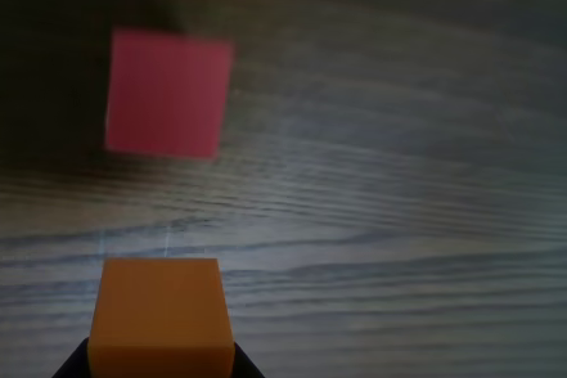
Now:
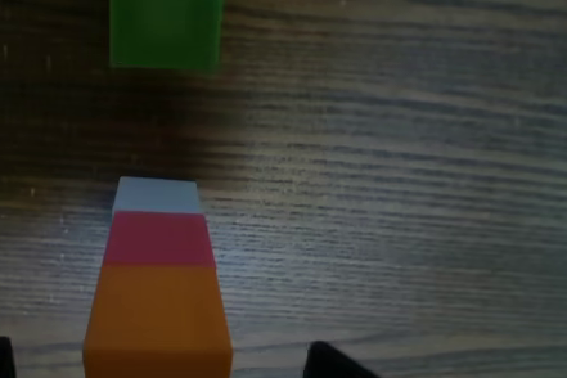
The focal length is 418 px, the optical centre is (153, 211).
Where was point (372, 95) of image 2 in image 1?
out of view
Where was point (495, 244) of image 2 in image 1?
[478, 136]
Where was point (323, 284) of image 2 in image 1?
[315, 173]
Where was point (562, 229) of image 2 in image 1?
[538, 122]
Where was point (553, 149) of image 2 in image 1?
[534, 33]
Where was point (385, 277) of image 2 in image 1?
[375, 167]
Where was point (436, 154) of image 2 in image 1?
[427, 31]
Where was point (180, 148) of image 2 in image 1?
[180, 6]
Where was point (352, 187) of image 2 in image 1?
[348, 62]
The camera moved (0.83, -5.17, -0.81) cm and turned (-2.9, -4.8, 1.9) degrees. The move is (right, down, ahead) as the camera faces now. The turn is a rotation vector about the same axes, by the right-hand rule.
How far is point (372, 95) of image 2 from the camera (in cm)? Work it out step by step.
Match in image 1: out of view, so can't triangulate
Depth ~ 12.8 cm
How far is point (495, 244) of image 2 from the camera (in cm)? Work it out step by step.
Match in image 1: (478, 136)
Lens distortion: small
Corrected for the turn = (478, 136) rotated by (2.9, 4.8, -1.9) degrees = (539, 95)
Parallax in y = 95 - 244 = -149 px
Pixels from centre = 95 - 211 = -116 px
Depth = (focal length * move down - pixels from centre * move ahead) / parallax = (418 * (-5.17) - (-116) * (-0.81)) / (-149) = (-2161.06 - 93.96) / (-149) = -2255.02 / (-149) = 15.1 cm
